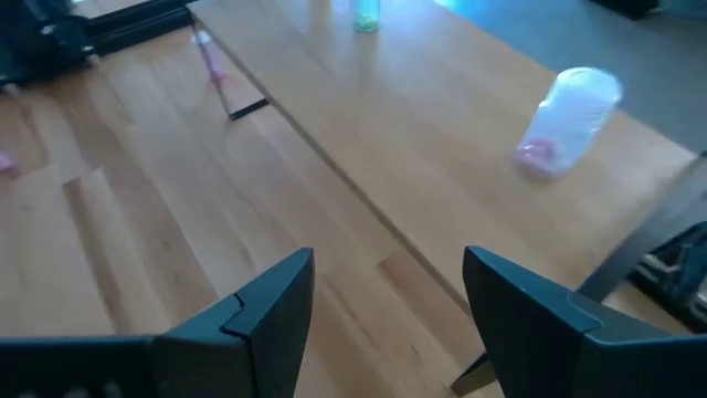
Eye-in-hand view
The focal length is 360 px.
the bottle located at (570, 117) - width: 1.4 in
